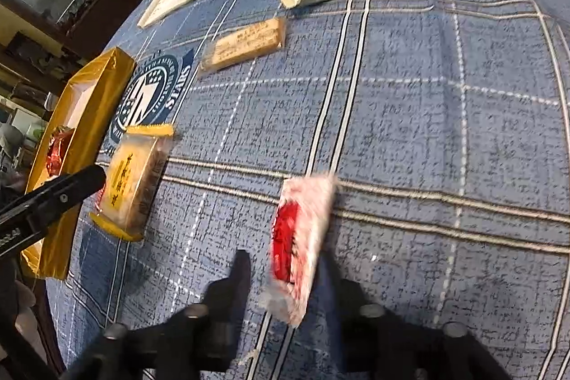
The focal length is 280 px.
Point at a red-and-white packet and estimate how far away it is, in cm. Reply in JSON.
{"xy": [300, 224], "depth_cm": 12.6}
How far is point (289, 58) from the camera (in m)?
0.188
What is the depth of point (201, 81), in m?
0.227
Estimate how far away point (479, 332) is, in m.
0.089
